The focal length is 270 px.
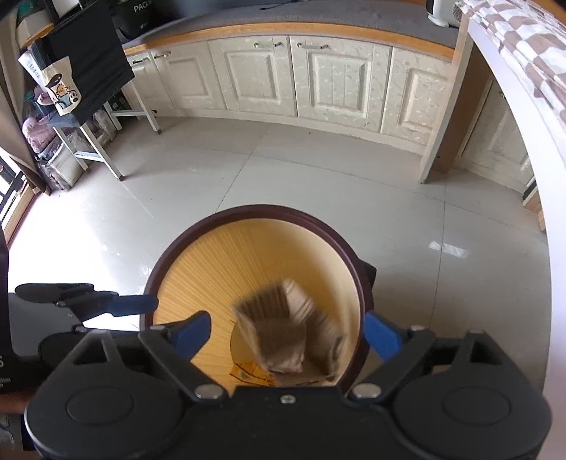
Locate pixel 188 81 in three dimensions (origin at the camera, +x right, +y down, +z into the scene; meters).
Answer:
(-0.446, -0.705, 1.081)

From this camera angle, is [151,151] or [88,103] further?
[151,151]

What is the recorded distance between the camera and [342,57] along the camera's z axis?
0.76 meters

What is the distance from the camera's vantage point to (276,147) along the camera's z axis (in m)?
1.08

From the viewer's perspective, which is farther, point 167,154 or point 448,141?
point 167,154

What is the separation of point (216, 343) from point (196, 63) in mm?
1106

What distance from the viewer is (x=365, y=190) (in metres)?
0.93

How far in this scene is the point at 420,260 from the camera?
768 millimetres

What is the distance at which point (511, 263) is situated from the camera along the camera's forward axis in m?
0.70

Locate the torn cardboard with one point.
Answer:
[281,333]

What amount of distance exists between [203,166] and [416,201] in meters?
0.86

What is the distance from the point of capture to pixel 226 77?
1.01 metres

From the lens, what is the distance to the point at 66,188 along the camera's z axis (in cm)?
119.6

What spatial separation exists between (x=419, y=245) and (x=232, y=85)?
38.55 inches

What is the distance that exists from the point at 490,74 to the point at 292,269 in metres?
0.81

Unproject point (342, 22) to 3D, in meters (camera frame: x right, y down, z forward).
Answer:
(0.174, -0.647, 0.634)

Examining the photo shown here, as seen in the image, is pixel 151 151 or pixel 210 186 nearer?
pixel 210 186

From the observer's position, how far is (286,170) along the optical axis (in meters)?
1.01
